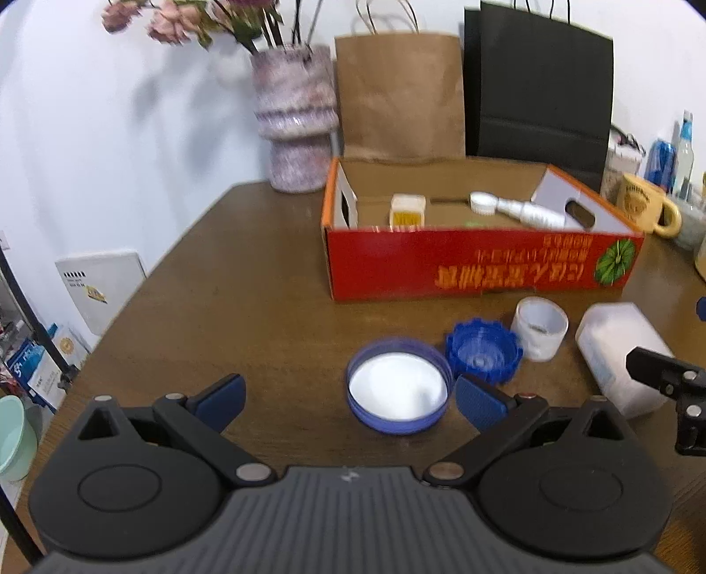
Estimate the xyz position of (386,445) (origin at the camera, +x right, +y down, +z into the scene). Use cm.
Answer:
(2.1, 9.0, 18.2)

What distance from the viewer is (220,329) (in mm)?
271

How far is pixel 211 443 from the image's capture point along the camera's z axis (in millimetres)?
68

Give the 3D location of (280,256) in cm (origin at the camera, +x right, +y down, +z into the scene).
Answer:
(-8.0, -4.3, 36.3)

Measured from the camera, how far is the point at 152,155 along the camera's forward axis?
1.963 feet

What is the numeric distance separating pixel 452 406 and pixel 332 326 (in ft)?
0.386

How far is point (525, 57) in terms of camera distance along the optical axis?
0.358m

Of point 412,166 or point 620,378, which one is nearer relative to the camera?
point 620,378

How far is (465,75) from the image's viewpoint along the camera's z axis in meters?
0.448

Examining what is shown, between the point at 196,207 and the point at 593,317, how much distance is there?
0.754 m

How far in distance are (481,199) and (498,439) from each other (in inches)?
17.08

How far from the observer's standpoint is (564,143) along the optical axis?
429 mm

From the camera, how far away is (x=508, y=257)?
0.854 ft

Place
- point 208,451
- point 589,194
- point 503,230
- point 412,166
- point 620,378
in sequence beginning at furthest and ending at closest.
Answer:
point 412,166 > point 589,194 > point 503,230 > point 620,378 > point 208,451

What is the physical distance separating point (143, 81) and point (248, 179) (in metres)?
0.352

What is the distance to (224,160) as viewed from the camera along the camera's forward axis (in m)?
0.611

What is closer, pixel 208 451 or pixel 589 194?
pixel 208 451

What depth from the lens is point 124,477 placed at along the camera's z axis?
47 millimetres

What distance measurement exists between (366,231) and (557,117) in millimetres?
441

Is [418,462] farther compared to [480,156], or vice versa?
[480,156]

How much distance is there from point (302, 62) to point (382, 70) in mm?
139

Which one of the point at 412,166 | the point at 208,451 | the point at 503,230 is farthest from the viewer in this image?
the point at 412,166

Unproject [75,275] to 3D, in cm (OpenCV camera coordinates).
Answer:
(-92.0, -6.4, 80.8)
